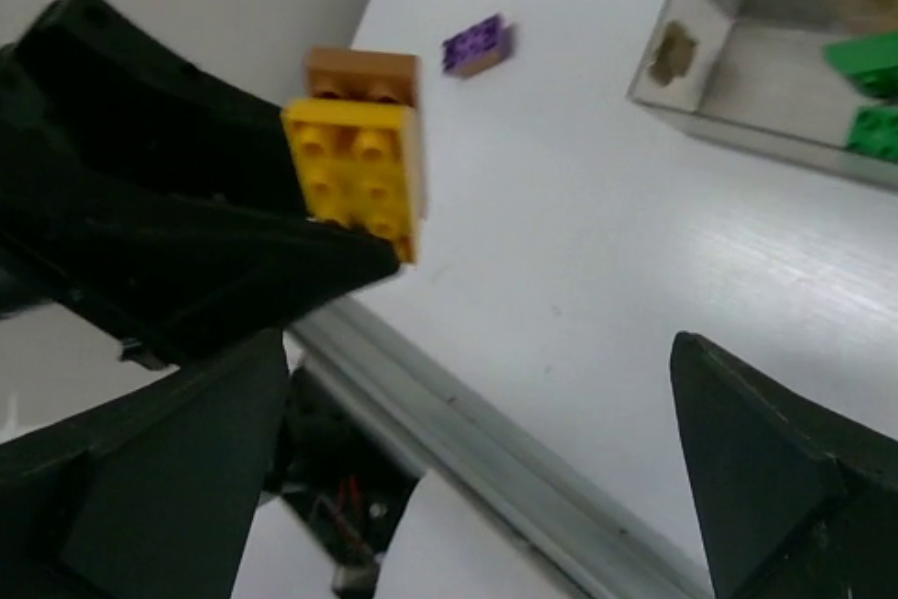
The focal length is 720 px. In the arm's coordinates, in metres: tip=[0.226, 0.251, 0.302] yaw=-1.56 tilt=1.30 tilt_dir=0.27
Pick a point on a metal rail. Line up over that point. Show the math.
Metal rail: at (507, 454)
Where the gripper would land: (896, 436)
Gap right in the image ≈ -0.252 m
Gap up in the image ≈ 0.003 m
Image right, in the arm's axes = (cos(yaw), sin(yaw)) = (cos(-1.56), sin(-1.56)) = (0.011, -1.000)
Image up, in the arm's axes = (-sin(yaw), cos(yaw)) = (1.000, 0.011)
Move = gap right × image right + gap up × image up = -0.252 × (0.011, -1.000) + 0.003 × (1.000, 0.011) = (0.000, 0.252) m
Goal = tip + move = (0.226, 0.251) + (0.000, 0.252) = (0.226, 0.503) m
Length of the move = √(0.000² + 0.252²) = 0.252 m
Lined up before moving (within 0.02 m)? 0.252 ≥ 0.02, so no
